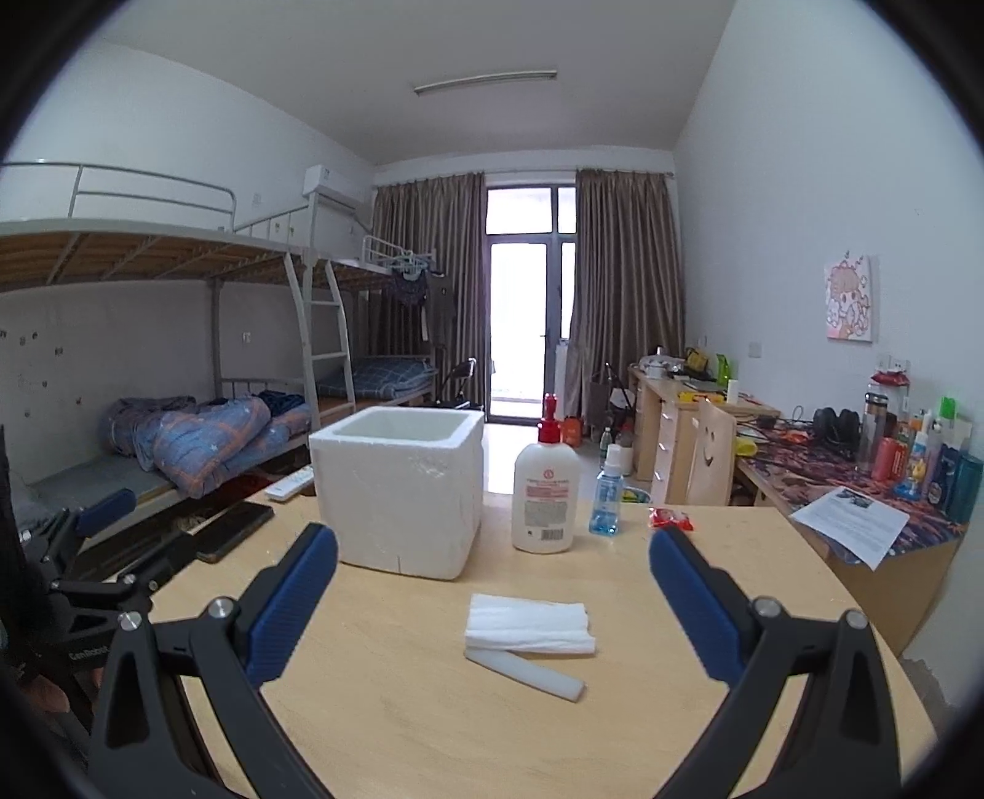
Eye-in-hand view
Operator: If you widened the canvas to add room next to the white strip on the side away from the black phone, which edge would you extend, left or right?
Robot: right
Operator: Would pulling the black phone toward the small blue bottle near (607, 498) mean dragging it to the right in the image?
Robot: yes
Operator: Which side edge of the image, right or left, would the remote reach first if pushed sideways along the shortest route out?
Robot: left
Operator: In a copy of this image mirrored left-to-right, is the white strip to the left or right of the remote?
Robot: left
